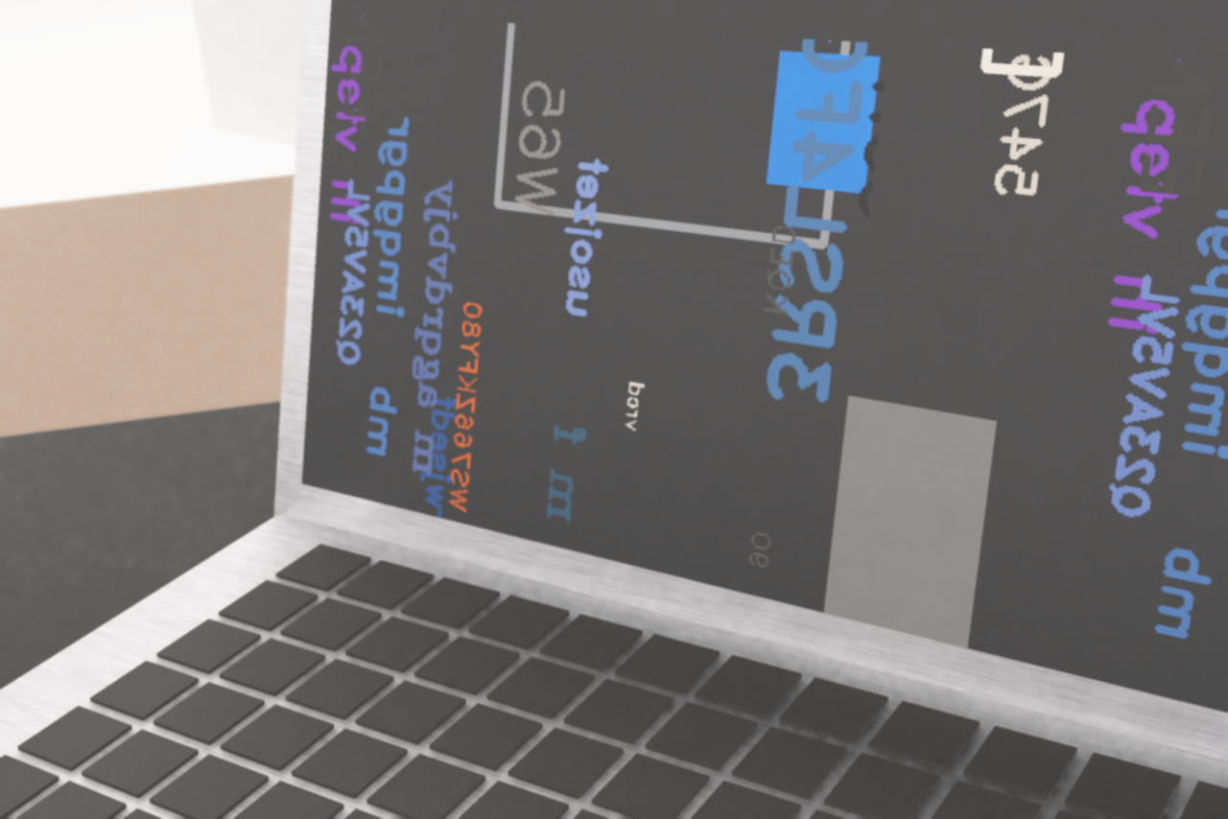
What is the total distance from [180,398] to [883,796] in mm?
2747

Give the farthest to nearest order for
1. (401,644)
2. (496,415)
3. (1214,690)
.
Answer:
1. (496,415)
2. (401,644)
3. (1214,690)

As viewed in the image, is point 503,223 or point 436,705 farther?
point 503,223

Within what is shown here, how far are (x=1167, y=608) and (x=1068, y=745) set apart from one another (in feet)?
0.103

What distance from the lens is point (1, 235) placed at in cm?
390.5

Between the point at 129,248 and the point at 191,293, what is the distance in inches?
15.57

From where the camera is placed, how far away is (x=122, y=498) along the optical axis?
470mm

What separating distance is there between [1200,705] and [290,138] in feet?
14.102

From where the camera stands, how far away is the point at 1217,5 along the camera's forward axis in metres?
0.296

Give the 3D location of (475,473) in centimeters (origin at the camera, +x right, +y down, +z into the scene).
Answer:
(-3.2, 1.5, 39.3)

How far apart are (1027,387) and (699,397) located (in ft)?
0.234

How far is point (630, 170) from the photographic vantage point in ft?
1.191

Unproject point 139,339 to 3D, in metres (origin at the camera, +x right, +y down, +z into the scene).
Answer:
(-0.905, -0.135, 3.214)

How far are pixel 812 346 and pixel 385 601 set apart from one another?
114 mm

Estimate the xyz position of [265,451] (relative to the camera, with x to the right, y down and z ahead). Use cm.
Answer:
(-10.2, 1.2, 49.2)

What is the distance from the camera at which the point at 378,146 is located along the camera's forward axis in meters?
0.399

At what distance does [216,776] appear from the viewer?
32.5 centimetres

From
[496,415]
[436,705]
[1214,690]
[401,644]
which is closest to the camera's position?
[1214,690]

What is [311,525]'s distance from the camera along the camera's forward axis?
421mm

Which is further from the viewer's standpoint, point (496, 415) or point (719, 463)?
point (496, 415)

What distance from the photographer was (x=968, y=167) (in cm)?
32.3

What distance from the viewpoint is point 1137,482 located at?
1.021 feet

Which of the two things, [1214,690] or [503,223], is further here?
[503,223]
